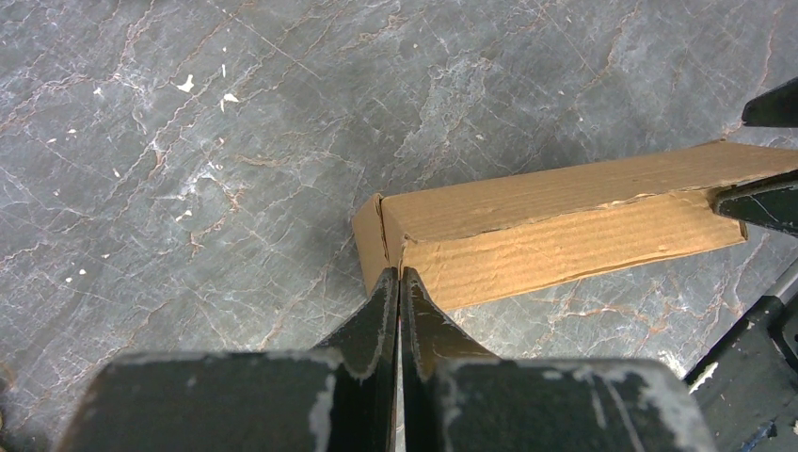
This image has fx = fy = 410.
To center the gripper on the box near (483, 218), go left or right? right
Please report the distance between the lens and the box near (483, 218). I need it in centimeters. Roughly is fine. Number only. 14
